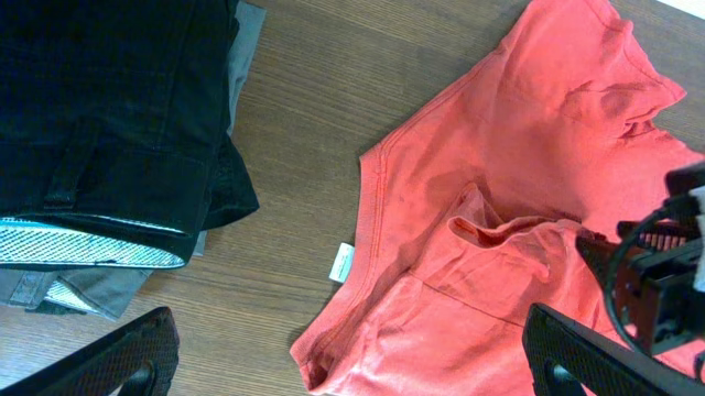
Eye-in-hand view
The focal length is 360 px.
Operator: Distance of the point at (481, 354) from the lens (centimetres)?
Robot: Around 33.6cm
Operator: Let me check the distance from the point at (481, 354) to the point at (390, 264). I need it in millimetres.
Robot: Around 124mm
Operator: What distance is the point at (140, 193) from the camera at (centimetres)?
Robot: Around 17.9cm
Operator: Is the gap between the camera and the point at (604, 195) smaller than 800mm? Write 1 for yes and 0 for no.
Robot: 1
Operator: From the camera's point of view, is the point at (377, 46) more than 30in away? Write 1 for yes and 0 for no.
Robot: 0
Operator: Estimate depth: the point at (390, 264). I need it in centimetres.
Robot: Around 32.6cm
